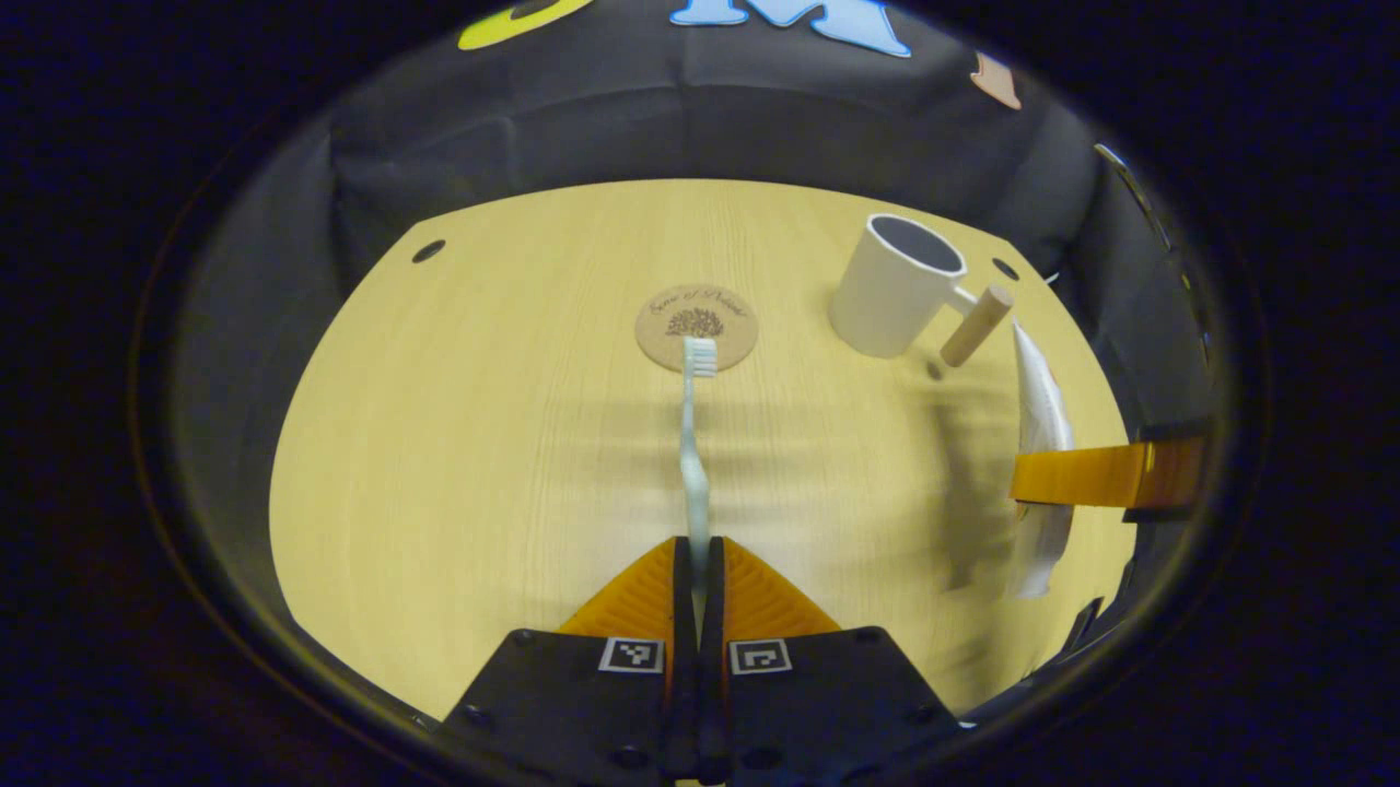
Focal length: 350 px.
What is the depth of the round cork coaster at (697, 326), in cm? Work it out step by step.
True span ≈ 8.9 cm
Edge pixels: (635, 330), (756, 324)
Span in the image = √((756 - 635)² + (330 - 324)²) = 121 px
Depth = focal length · true span / span in the image = 350 · 8.9 / 121 = 25.7 cm
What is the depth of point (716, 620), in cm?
7.9
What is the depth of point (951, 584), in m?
0.149
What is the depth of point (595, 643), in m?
0.061
